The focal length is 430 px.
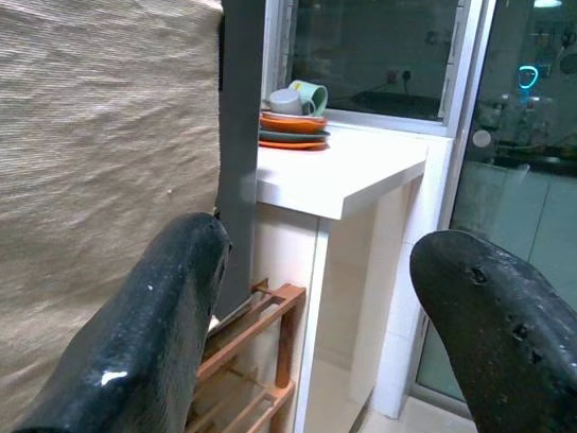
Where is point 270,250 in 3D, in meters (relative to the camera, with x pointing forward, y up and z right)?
(0.695, -0.056, -0.029)

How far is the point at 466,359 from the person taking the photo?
0.258 ft

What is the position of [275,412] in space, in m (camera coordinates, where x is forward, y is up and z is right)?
(0.694, -0.316, -0.022)

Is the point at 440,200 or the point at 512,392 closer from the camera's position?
the point at 512,392

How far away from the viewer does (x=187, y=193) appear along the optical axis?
0.41m

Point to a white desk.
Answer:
(347, 179)

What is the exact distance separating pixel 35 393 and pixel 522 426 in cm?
34.3

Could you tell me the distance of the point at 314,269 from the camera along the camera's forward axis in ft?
2.20

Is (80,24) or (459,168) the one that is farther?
(459,168)

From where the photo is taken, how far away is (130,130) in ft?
1.10

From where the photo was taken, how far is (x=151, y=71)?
342mm

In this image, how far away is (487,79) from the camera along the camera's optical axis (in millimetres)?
1060

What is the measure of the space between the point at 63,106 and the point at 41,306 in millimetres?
141

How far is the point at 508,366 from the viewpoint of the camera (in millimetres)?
66

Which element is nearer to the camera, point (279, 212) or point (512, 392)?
point (512, 392)

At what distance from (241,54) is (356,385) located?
80.8 centimetres

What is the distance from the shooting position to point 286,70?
1078 millimetres

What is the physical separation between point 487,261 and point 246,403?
67.3cm
